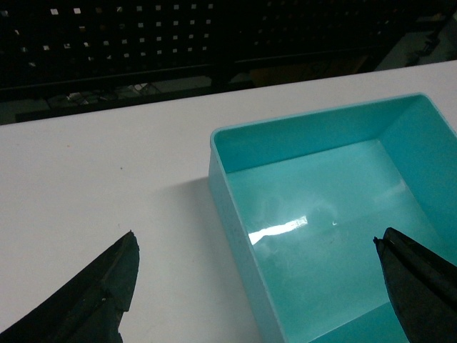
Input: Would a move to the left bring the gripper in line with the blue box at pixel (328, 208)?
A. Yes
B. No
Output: B
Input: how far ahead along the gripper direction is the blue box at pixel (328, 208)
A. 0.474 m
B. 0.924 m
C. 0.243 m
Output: C
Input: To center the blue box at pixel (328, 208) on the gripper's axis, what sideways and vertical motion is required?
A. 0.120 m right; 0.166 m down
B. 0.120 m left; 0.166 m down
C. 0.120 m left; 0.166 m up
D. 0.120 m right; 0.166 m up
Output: A
